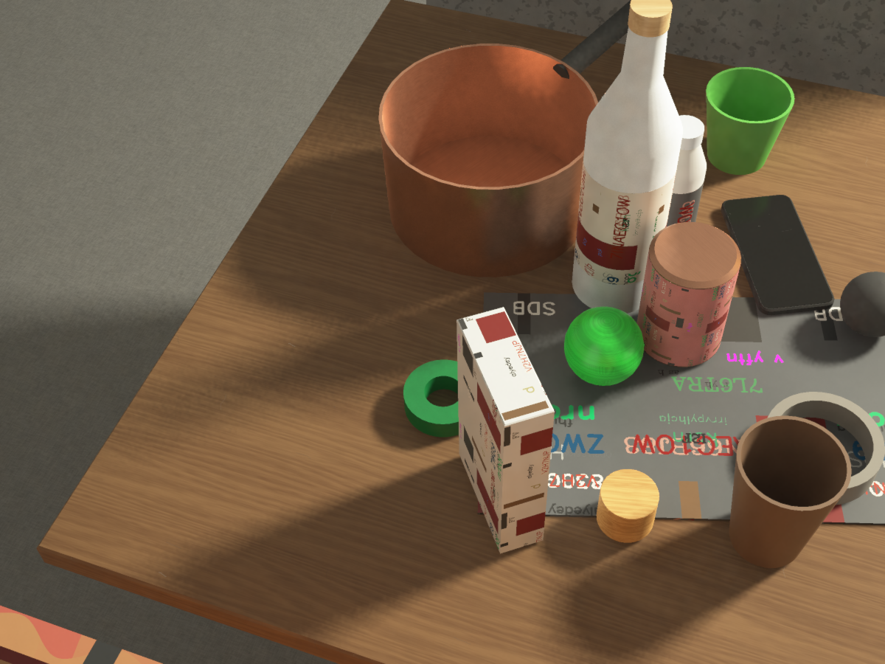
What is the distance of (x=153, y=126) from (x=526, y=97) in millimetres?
1328

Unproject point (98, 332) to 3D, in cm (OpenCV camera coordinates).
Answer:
(-57.7, 0.1, 198.7)

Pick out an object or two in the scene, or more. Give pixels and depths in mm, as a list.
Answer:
- ball (604, 346): 964 mm
- can (687, 293): 945 mm

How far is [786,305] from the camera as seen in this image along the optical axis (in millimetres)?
1054

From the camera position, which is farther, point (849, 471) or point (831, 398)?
point (831, 398)

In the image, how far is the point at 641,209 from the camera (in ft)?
3.152

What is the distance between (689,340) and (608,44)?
1.038 feet

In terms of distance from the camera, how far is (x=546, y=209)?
104.4 cm

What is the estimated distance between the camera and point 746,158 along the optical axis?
1.155m

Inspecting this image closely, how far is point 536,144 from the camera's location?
120.4 centimetres

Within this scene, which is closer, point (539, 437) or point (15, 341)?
point (539, 437)

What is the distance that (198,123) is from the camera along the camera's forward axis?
2.317 metres

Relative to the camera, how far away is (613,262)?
1.011 meters

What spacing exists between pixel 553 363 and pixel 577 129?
0.250 m

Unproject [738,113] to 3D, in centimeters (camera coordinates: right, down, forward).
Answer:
(29.8, -22.0, 119.2)

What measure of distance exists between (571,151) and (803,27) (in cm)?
39.7

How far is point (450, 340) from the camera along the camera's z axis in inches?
41.39
